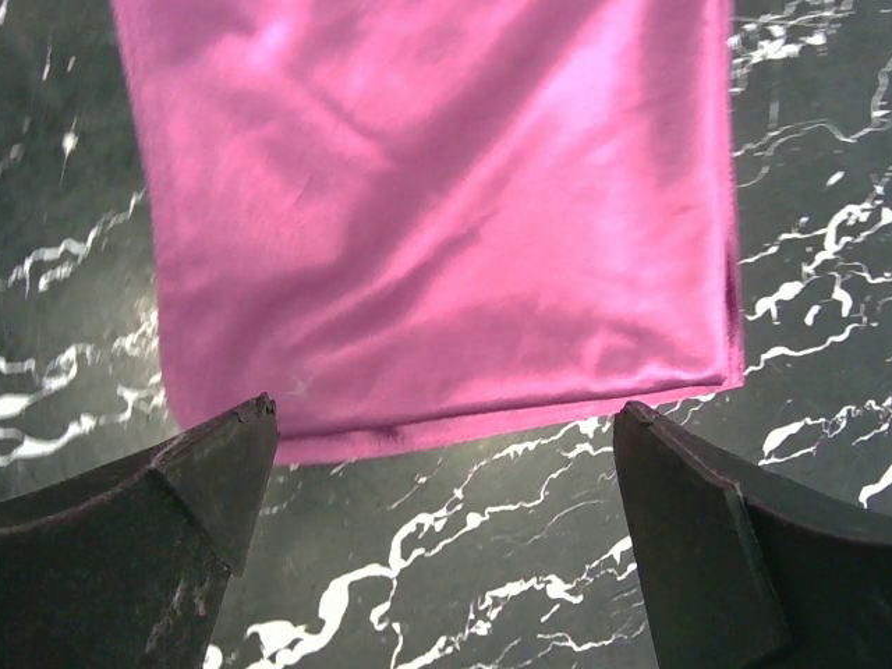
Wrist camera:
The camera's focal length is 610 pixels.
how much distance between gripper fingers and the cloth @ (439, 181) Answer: About 129 millimeters
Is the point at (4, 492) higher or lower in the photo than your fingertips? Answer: Lower
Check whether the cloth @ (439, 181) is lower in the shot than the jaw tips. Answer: No
